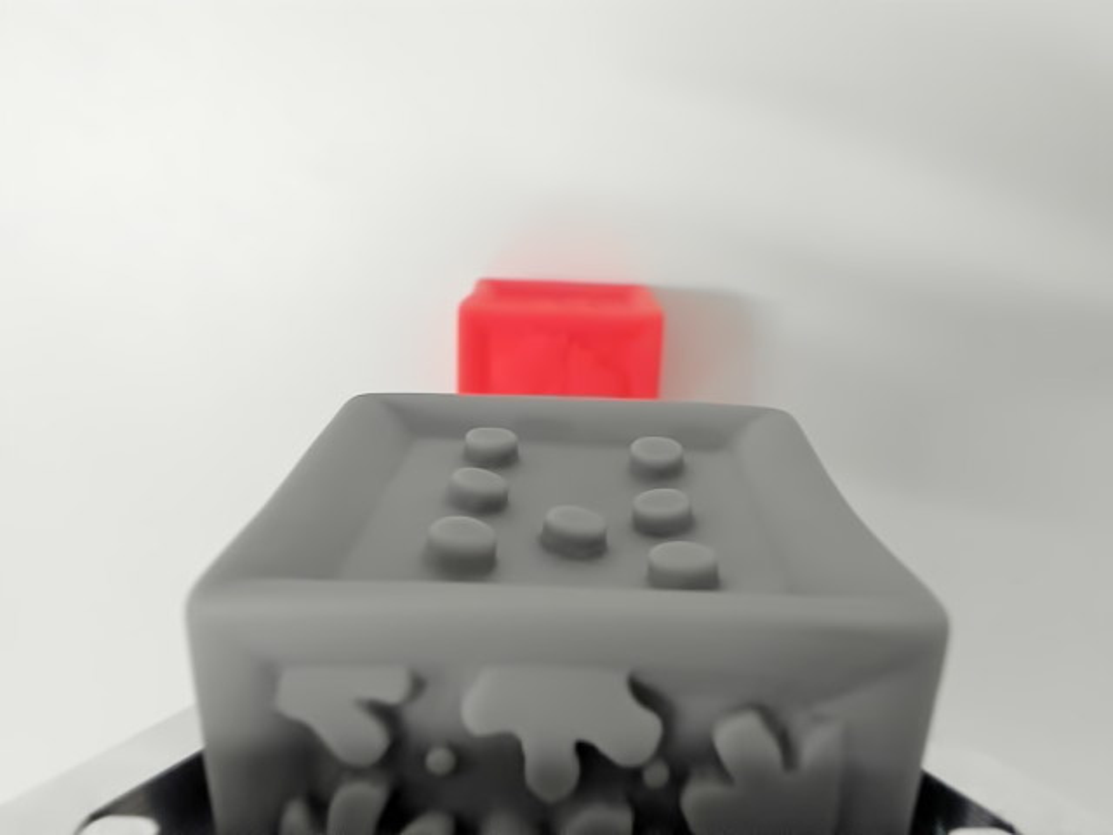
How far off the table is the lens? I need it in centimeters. About 28.1 cm.
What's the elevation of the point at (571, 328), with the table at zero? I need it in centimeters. About 5.1 cm.
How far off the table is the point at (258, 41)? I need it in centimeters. About 0.0 cm.
